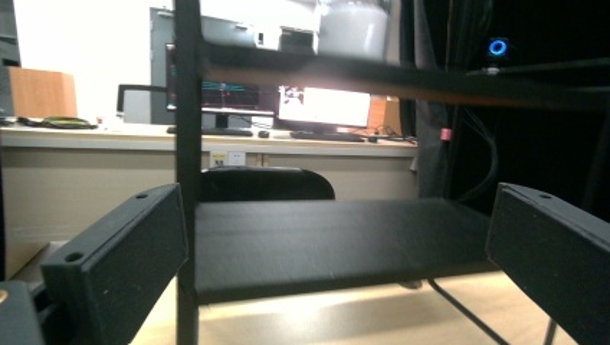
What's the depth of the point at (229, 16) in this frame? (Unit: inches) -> Close to 126.8 inches.
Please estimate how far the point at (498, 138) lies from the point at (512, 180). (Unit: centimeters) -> They're about 20.3 centimeters apart.
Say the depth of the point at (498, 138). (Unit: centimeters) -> That's 146.1 centimeters.
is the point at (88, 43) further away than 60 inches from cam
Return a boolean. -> true
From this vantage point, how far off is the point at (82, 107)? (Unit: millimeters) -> I'd estimate 3137 millimeters.
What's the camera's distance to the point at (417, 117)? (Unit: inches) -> 62.1 inches from the camera.
